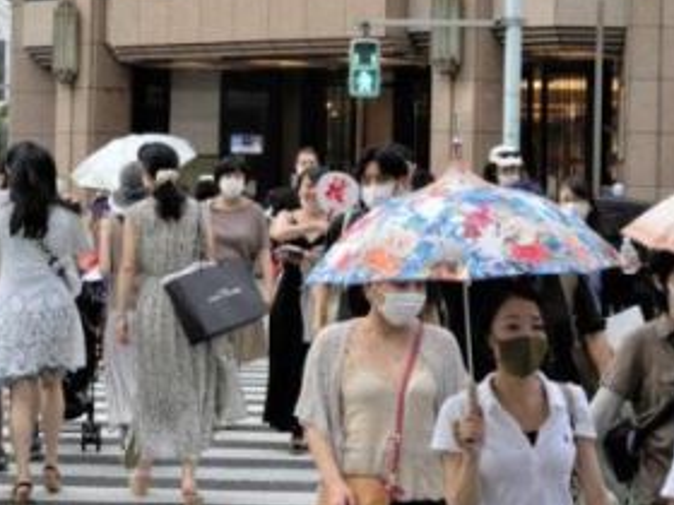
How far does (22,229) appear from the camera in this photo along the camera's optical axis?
11.8 metres

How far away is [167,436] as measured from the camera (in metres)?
11.9

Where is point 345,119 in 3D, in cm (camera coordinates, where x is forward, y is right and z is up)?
(4208, 16, 255)

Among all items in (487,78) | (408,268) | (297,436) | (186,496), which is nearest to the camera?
(408,268)

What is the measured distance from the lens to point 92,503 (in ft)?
39.4

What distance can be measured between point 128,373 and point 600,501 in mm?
6604

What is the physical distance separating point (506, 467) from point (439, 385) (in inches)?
26.2

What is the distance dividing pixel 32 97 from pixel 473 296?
3898cm

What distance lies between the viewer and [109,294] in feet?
41.8

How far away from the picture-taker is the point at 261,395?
1902 centimetres

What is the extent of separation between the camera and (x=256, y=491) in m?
12.6

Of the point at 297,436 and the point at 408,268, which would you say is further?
the point at 297,436

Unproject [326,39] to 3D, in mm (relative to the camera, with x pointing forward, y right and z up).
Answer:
(39053, -193, 3773)

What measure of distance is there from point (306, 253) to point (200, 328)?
2.75 metres

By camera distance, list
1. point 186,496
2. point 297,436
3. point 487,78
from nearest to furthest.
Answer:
point 186,496, point 297,436, point 487,78

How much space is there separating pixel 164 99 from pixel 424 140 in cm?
647

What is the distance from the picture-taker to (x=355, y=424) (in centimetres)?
631

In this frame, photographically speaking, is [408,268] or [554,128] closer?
[408,268]

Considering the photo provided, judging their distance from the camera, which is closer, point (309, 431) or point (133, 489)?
point (309, 431)

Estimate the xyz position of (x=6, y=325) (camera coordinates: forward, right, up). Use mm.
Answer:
(11853, -1762, -390)

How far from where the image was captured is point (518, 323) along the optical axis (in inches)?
226

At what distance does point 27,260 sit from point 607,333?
3.74 m

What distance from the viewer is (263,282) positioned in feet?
46.5
